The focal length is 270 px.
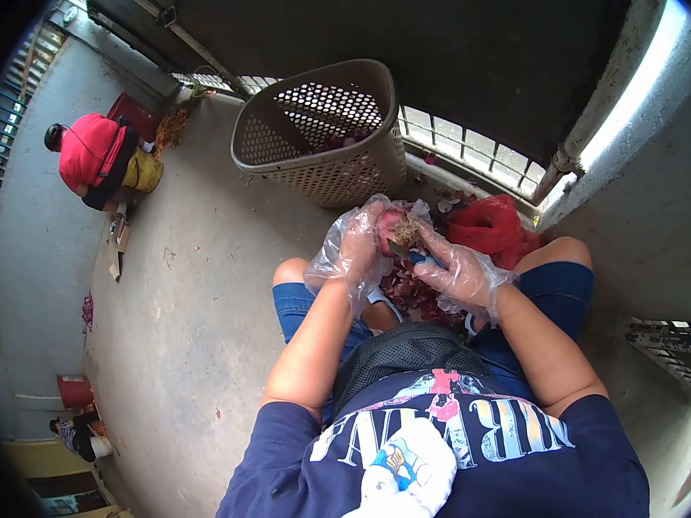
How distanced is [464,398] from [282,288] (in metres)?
0.349

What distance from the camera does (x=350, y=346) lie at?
43.7 centimetres

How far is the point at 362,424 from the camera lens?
0.211 meters

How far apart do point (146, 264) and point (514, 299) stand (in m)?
1.829

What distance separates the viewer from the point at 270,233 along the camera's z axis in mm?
1021

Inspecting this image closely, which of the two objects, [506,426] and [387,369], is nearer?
[506,426]

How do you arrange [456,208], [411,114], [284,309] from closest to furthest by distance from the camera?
1. [284,309]
2. [456,208]
3. [411,114]

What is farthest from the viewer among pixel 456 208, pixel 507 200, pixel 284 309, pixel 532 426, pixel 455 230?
pixel 456 208

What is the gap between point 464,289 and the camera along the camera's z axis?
0.262 meters

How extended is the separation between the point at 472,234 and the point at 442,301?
40.1cm

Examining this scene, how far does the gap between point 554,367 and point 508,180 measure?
639mm

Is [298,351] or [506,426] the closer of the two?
[506,426]

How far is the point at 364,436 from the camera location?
0.639 ft

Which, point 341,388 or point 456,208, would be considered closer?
point 341,388

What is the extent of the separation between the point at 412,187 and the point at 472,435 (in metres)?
0.778

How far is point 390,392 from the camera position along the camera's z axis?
286 mm

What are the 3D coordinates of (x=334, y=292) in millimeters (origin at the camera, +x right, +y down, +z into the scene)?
(-14, 39, 312)

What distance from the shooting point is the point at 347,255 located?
30.2 cm

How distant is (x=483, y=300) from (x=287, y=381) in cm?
24.5

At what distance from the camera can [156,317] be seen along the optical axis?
124.9 cm

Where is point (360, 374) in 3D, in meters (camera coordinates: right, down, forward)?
(0.019, 0.162, 0.348)

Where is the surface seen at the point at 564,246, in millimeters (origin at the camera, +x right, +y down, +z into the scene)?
(306, -19, 279)

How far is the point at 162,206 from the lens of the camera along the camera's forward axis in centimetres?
140.5
